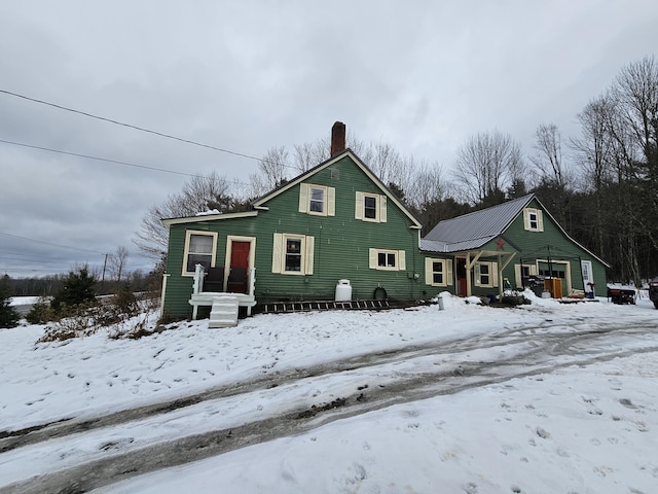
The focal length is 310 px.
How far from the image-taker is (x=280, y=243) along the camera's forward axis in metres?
13.1

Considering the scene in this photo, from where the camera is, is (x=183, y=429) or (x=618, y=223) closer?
(x=183, y=429)

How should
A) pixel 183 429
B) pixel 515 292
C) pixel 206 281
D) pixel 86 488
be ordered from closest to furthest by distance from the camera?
pixel 86 488 → pixel 183 429 → pixel 206 281 → pixel 515 292

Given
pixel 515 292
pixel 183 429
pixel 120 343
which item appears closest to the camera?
pixel 183 429

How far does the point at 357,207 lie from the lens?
1460 cm

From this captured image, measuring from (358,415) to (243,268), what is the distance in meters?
9.12

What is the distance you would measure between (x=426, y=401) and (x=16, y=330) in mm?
16337

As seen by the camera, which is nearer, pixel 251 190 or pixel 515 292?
pixel 515 292

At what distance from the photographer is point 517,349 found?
22.7 feet

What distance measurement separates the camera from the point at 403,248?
1514 cm

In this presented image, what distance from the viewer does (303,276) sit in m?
13.2

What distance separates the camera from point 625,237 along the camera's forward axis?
941 inches

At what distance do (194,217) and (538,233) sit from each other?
1952 cm

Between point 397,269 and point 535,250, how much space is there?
1006 cm

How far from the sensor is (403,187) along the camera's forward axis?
27906 millimetres

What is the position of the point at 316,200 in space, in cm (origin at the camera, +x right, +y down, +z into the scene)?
(-59, -215, 1408)

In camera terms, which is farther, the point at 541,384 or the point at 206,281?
the point at 206,281

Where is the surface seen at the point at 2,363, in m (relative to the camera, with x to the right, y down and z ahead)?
(-7.55, 2.70, 7.09)

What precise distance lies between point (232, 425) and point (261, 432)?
485mm

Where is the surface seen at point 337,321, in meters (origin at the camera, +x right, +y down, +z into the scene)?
(0.28, 2.37, 9.77)

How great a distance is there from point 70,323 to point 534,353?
46.2 ft

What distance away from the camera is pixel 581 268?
19.2 m

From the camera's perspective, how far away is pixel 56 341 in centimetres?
888
